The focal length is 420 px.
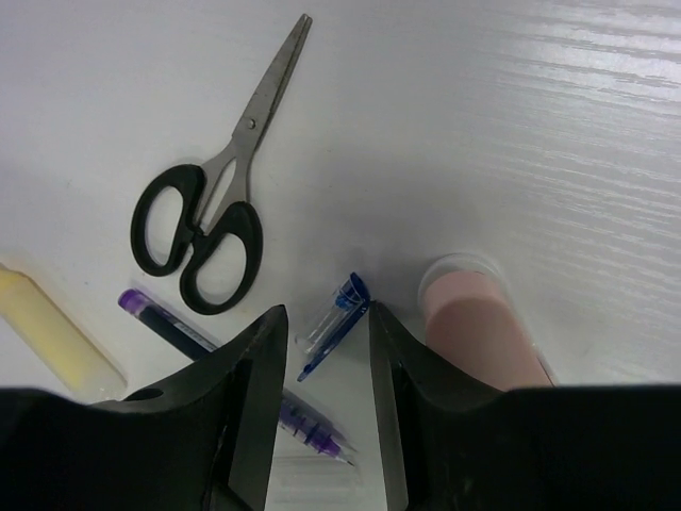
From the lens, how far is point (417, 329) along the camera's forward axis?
0.480 ft

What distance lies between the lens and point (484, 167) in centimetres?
12.7

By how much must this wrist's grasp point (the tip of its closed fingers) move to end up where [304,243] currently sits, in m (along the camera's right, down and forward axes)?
(-0.009, -0.025, 0.005)

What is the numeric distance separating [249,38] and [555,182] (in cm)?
11.0

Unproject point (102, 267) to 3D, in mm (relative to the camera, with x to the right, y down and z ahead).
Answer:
(-111, 4, 193)

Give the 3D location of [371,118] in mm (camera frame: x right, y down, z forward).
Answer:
(9, -45, 136)

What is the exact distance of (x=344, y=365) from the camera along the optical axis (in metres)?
0.160

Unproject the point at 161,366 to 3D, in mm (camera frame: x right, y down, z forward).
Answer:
(-84, 50, 195)

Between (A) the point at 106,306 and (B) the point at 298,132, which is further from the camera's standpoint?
(A) the point at 106,306

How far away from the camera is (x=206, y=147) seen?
159 mm

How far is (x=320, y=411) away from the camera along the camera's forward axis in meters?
0.169

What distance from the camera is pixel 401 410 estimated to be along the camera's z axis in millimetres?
76

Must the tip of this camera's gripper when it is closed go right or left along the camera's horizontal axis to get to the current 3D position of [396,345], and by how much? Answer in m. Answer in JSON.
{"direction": "right", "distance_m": 0.018}

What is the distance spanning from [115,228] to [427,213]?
137 millimetres

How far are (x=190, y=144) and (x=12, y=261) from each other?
0.437 ft

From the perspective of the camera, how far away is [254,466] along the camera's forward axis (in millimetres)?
96

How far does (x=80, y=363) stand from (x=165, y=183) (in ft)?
0.346

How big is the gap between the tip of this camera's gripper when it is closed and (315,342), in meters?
0.019

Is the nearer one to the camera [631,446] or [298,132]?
[631,446]

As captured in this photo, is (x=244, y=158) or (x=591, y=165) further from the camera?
(x=244, y=158)

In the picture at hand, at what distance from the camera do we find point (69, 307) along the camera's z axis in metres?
0.208

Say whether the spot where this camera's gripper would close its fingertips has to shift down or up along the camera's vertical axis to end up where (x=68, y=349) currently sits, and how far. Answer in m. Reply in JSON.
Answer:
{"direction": "down", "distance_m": 0.025}

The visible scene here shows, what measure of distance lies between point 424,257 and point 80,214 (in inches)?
6.18

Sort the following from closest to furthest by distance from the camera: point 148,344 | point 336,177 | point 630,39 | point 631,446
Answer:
point 631,446 → point 630,39 → point 336,177 → point 148,344

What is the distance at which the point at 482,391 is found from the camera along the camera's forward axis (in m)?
0.074

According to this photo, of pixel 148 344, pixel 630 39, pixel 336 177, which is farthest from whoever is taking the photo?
pixel 148 344
